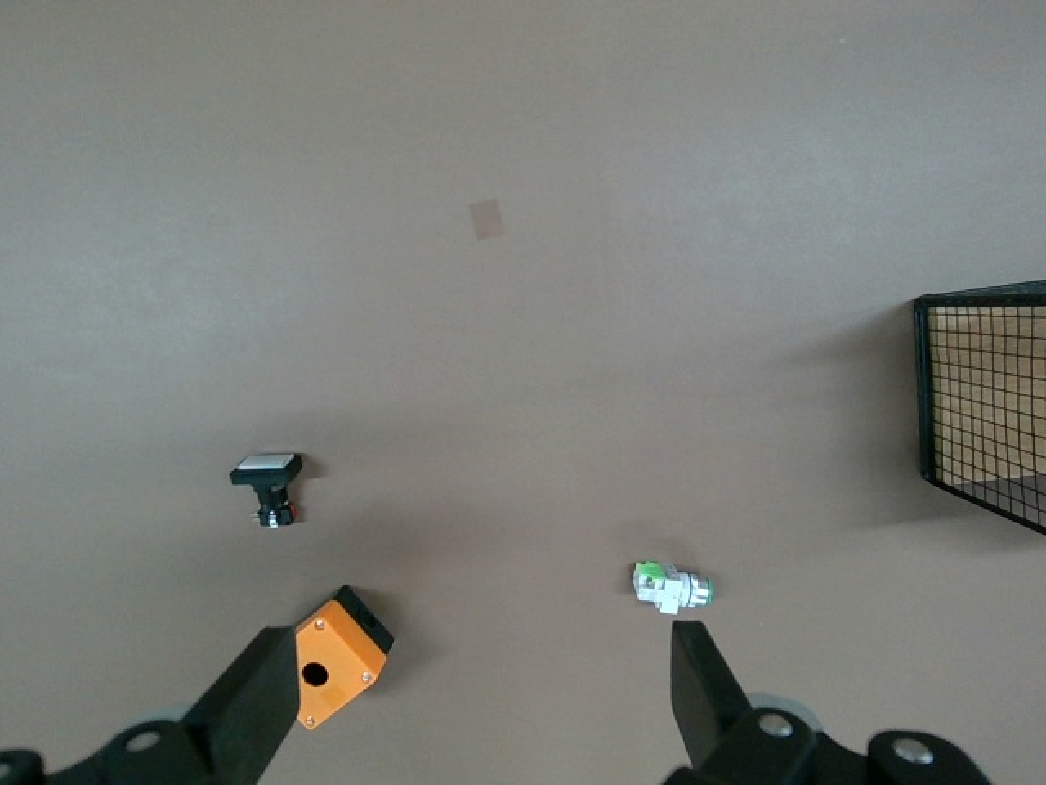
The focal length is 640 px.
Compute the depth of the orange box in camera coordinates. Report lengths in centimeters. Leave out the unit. 51.2
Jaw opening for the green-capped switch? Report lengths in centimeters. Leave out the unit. 3.7
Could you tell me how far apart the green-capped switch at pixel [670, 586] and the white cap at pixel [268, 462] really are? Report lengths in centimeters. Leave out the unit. 35.7
